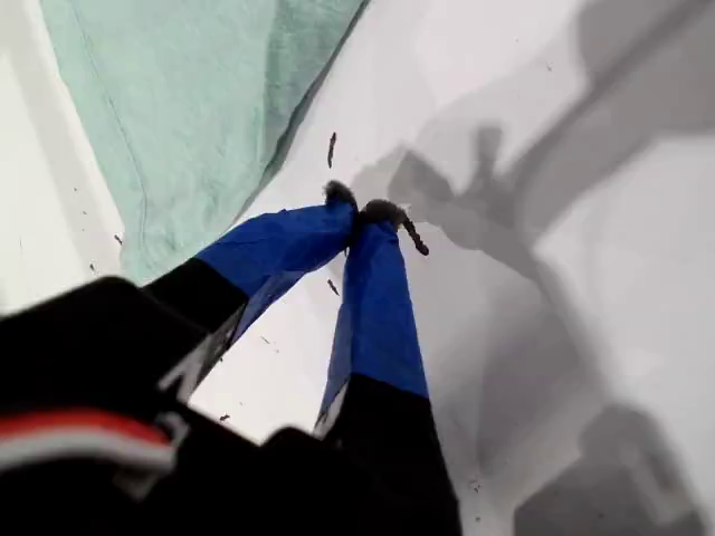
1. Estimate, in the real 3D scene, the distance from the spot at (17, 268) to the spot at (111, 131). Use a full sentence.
The spot at (17, 268) and the spot at (111, 131) are 151 mm apart.
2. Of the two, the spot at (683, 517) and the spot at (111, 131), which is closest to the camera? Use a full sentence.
Of the spot at (683, 517) and the spot at (111, 131), the camera is closer to the spot at (683, 517).
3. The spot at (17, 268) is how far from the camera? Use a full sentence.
The spot at (17, 268) sits 362 mm from the camera.
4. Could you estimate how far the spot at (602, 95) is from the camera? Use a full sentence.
The depth at the spot at (602, 95) is 146 mm.
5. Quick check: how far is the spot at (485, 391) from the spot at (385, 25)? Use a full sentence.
The 3D distance between the spot at (485, 391) and the spot at (385, 25) comes to 124 mm.
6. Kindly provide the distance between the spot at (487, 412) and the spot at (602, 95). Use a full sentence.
The spot at (487, 412) and the spot at (602, 95) are 104 mm apart.
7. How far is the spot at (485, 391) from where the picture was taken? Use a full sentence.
In camera coordinates, the spot at (485, 391) has a depth of 183 mm.
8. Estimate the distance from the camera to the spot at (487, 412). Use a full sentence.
The distance from the camera to the spot at (487, 412) comes out to 184 mm.
